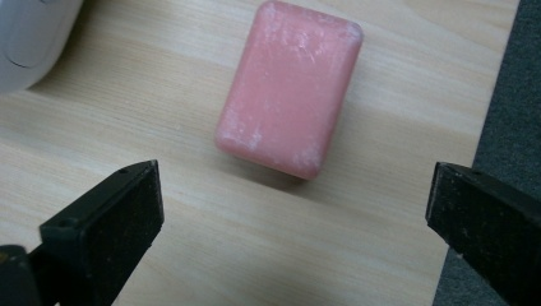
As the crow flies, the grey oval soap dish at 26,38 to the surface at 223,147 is 10 cm.
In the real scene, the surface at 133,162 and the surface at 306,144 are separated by 10 cm, point to point.
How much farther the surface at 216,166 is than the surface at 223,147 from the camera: 3 cm.
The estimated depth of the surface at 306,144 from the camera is 12 cm.
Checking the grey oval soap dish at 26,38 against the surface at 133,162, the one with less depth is the grey oval soap dish at 26,38.
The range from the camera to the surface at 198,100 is 16 cm.
